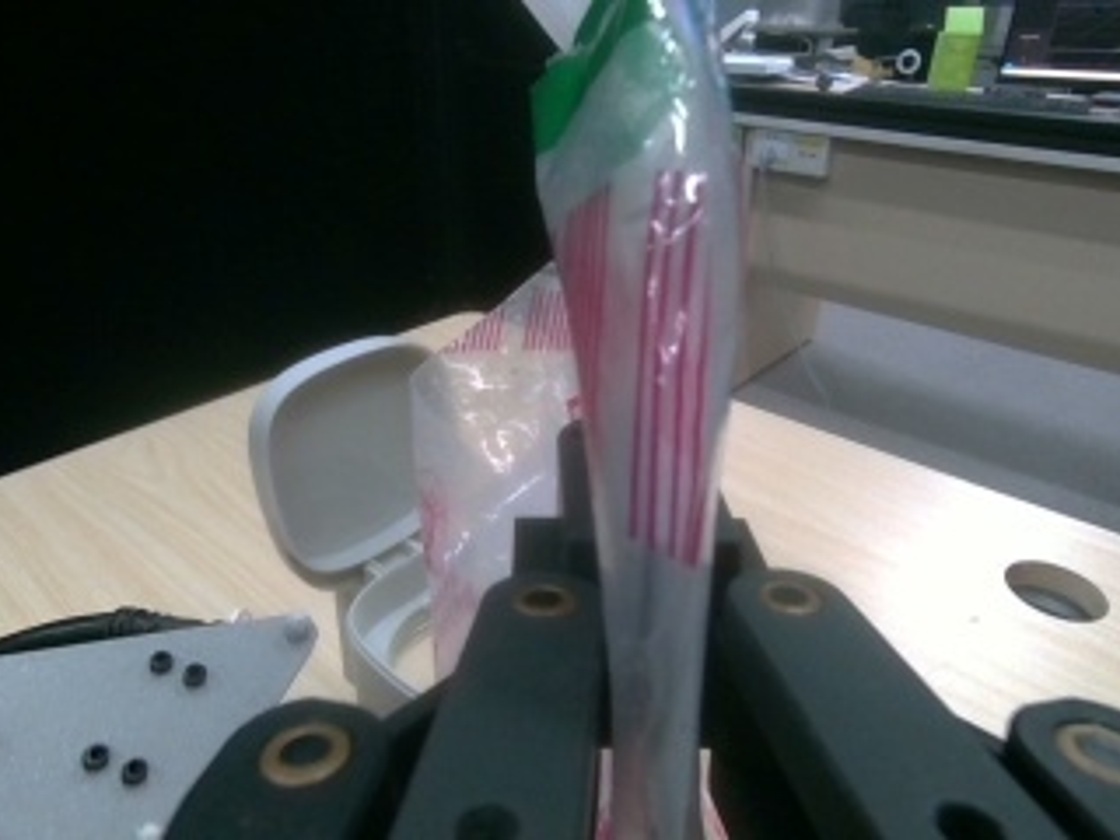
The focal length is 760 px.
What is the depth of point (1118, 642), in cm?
38.3
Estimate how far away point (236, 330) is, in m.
1.018
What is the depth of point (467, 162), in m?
1.284
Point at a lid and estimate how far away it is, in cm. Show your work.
Position in the image: (330, 414)
Edge pixels: (328, 572), (342, 348)
Size in the image = √((342 − 328)² + (572 − 348)²) = 224 px
Physical size ≈ 7.6 cm
Distance from the camera = focal length × physical size ÷ size in the image = 760 × 7.6 ÷ 224 = 25.8 cm
